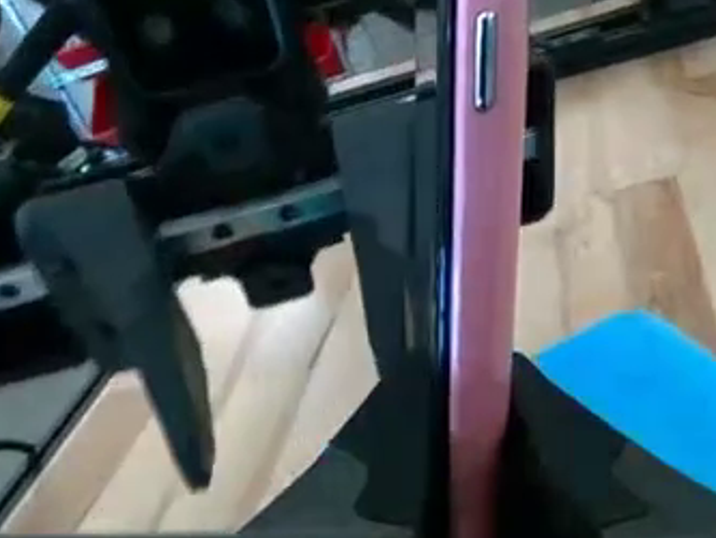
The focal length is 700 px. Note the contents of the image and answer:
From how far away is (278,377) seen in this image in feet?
1.159

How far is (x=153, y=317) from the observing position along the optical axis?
152 mm

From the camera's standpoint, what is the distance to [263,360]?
0.373 meters

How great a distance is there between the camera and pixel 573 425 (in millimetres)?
78

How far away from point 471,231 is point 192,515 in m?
0.251

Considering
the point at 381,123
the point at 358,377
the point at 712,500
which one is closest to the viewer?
the point at 712,500

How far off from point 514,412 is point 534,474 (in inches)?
0.41

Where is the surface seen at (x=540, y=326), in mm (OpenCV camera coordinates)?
(81, 25, 305)

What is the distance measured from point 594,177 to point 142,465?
0.285 m

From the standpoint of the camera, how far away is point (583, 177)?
40.2cm

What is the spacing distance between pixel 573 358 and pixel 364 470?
8.19 inches

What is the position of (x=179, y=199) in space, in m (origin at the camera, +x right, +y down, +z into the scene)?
(-0.046, -0.018, 0.187)

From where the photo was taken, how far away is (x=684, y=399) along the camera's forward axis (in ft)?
0.736

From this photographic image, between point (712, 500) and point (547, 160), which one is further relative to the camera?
point (547, 160)

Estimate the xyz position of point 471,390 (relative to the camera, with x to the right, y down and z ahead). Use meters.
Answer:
(0.013, 0.014, 0.079)

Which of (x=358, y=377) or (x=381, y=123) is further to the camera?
(x=358, y=377)

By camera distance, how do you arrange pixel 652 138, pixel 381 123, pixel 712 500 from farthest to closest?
pixel 652 138 > pixel 381 123 > pixel 712 500

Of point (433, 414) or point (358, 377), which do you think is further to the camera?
point (358, 377)

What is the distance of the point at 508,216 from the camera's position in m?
0.077

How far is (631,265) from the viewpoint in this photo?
31.5 cm

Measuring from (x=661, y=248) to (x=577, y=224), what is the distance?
0.174 ft

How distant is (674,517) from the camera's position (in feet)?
0.190

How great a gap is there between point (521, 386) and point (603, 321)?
0.195 metres
